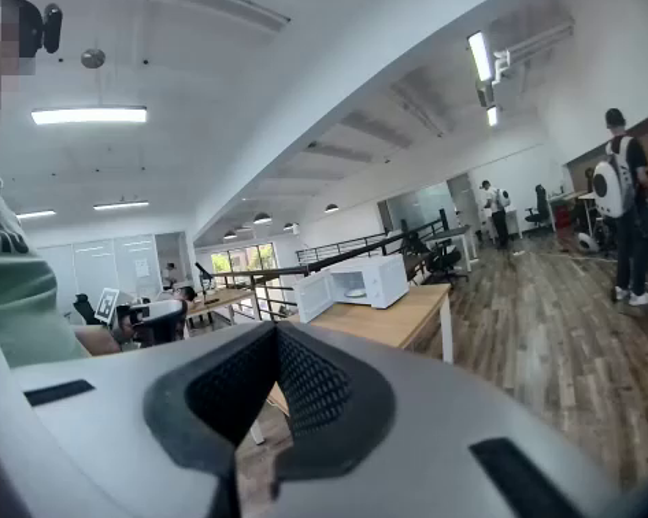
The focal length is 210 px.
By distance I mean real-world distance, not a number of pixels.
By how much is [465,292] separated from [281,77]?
3.57 meters

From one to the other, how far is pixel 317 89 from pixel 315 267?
1.62 m

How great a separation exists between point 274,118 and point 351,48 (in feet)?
3.41

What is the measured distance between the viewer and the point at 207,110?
2.39 meters

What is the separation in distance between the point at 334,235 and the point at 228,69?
21.398 feet

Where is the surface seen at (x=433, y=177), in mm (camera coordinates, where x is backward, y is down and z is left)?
(-5979, -2392, -3494)

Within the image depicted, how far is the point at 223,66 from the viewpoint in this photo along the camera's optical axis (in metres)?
1.71

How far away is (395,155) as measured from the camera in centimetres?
647.4

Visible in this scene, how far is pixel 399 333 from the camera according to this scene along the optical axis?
88.6 cm

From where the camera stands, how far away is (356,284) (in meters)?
1.57

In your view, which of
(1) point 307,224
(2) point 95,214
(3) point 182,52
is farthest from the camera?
(1) point 307,224

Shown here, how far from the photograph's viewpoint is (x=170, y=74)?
1.47 metres

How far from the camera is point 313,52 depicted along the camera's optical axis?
4.140 ft

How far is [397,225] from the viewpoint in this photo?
294.49 inches

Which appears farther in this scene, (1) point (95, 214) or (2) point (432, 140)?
(2) point (432, 140)

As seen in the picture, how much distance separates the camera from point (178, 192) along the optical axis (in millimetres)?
4639

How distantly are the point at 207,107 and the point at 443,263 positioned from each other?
4.48 metres

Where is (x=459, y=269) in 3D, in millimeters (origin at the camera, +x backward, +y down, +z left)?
(-3858, 258, -2630)

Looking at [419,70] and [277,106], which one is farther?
[419,70]

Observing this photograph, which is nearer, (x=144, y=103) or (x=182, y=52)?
(x=182, y=52)

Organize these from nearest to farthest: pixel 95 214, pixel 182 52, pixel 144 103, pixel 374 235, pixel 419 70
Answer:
pixel 182 52, pixel 144 103, pixel 419 70, pixel 95 214, pixel 374 235

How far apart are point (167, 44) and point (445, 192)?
7.67 m

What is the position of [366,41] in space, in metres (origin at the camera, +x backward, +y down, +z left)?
(-0.972, -1.432, -0.378)
